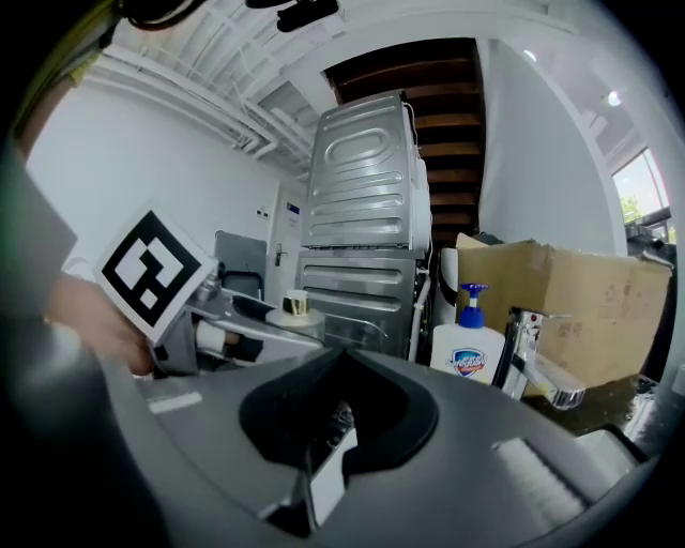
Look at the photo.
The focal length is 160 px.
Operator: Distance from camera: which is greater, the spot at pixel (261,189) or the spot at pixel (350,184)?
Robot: spot at pixel (261,189)
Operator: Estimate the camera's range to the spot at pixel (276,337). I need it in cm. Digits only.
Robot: 11.5
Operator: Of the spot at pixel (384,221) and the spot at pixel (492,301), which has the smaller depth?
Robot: spot at pixel (492,301)
